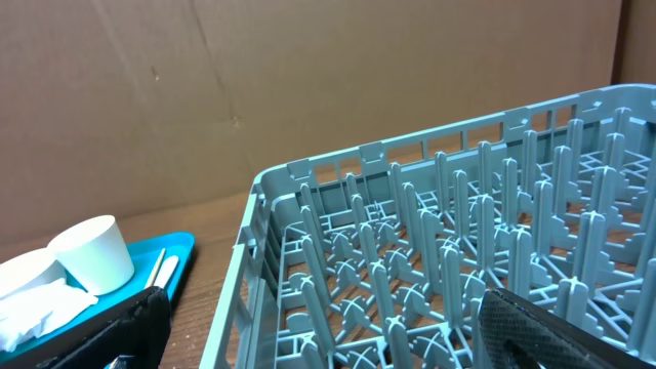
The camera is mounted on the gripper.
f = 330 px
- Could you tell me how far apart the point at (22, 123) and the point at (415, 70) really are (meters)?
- 0.692 meters.
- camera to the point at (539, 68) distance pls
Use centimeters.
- 56.5 centimeters.
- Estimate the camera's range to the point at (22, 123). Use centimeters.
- 58.0 centimeters.
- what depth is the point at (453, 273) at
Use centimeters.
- 23.4 centimeters.
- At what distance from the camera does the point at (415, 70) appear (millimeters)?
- 560 millimeters.
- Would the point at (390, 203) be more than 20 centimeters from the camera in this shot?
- Yes.
